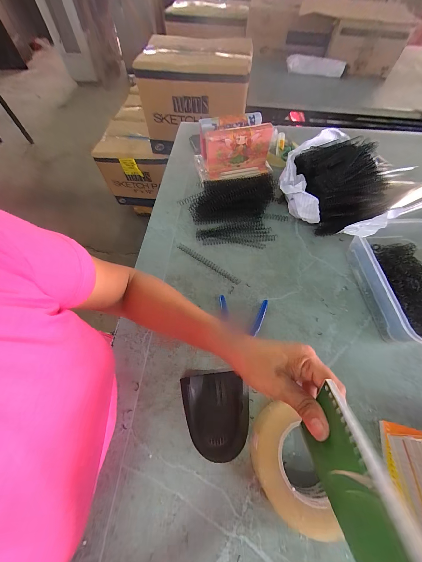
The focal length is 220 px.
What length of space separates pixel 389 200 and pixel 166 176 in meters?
0.544

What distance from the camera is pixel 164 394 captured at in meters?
0.335

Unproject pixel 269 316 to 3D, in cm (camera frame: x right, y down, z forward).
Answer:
(10.6, 6.5, 39.4)

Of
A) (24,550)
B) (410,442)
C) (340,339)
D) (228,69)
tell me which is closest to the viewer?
(24,550)

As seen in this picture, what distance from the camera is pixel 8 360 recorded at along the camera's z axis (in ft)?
0.522

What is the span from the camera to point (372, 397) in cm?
33.9

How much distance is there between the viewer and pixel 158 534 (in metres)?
0.262

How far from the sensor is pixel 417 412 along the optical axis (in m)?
0.329

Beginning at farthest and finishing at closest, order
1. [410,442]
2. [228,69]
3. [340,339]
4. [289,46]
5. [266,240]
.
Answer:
[289,46], [228,69], [266,240], [340,339], [410,442]

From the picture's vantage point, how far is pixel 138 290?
0.308 meters

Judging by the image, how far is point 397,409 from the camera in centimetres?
33.0

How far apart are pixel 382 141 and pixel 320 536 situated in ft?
3.119

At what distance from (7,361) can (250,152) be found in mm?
599

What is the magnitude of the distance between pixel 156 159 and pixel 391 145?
1.102m

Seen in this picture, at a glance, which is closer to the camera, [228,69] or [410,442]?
[410,442]

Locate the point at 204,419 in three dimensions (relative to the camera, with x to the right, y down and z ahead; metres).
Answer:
(-0.009, 0.192, 0.301)

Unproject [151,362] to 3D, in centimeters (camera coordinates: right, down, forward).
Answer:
(-9.8, 13.5, 36.0)

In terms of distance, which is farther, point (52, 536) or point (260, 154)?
point (260, 154)

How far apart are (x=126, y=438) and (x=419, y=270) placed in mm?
572

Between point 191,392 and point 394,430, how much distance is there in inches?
11.53

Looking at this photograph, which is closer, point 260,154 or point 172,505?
point 172,505

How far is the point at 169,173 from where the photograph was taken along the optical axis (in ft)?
1.927

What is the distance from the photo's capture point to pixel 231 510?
272 mm
